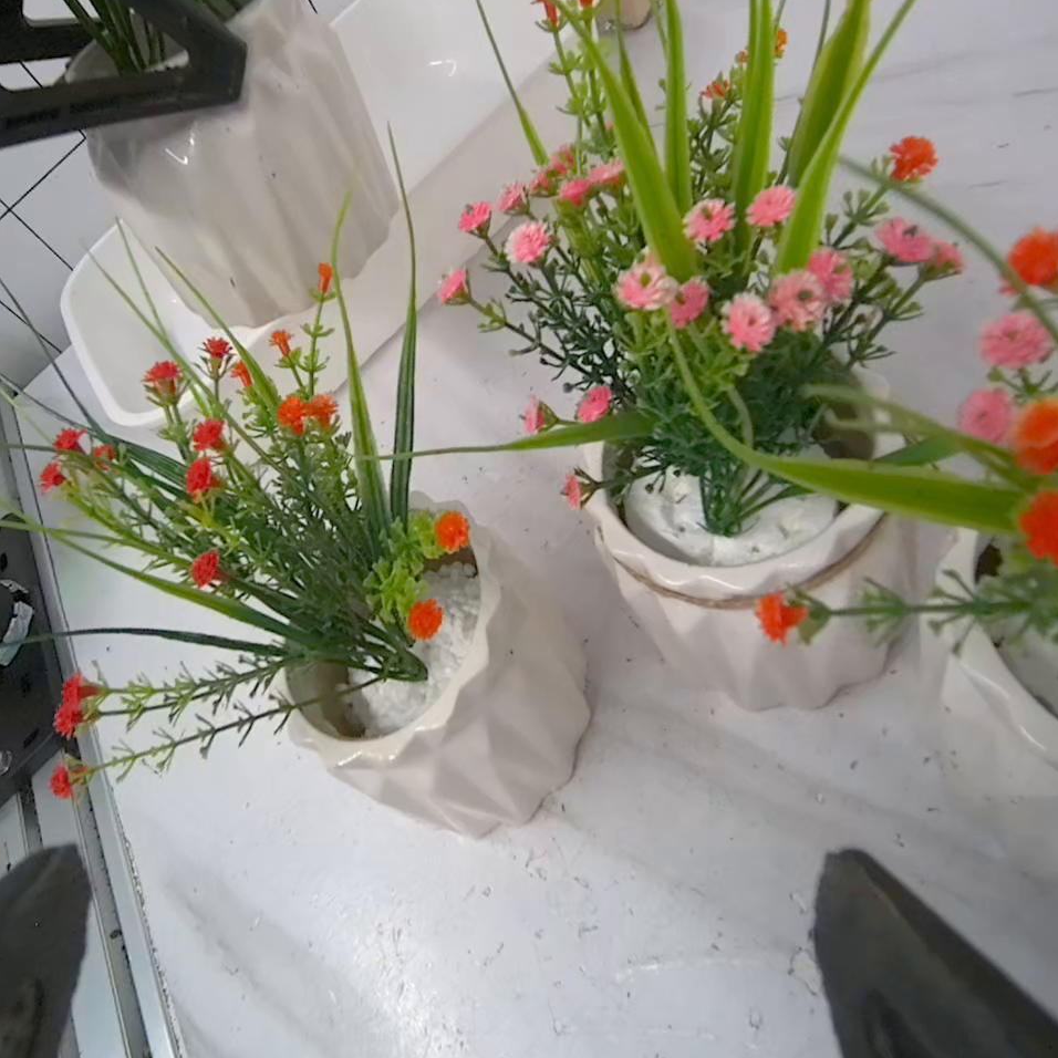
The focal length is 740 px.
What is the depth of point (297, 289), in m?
0.25
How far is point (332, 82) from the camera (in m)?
0.23
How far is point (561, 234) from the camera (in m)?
0.20
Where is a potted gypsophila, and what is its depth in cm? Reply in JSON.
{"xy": [229, 182], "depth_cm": 22.6}
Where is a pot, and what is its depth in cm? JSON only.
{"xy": [480, 758], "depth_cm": 21.9}
